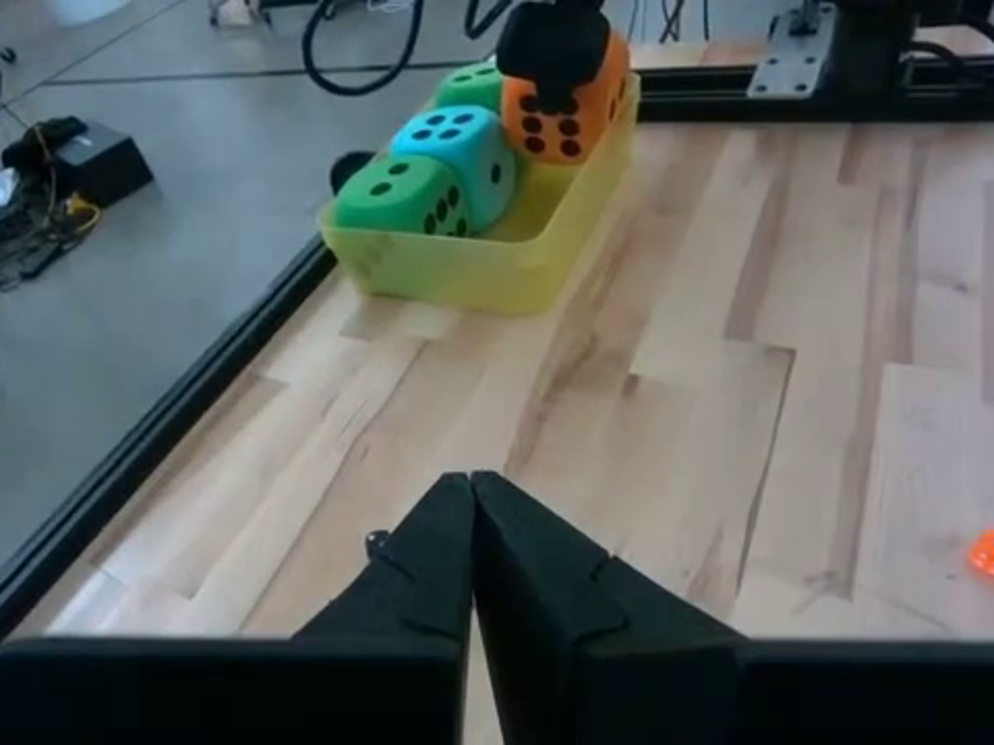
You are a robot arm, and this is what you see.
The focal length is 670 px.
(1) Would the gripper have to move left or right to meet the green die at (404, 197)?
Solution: Left
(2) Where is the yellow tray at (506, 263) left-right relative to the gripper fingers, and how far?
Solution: Right 5.4 cm
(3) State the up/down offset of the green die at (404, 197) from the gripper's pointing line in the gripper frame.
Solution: Up 1.4 cm
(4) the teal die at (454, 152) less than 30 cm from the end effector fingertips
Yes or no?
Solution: No
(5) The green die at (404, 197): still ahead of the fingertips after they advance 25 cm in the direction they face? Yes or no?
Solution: Yes
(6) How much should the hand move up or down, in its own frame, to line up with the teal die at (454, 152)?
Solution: Up 4.3 cm
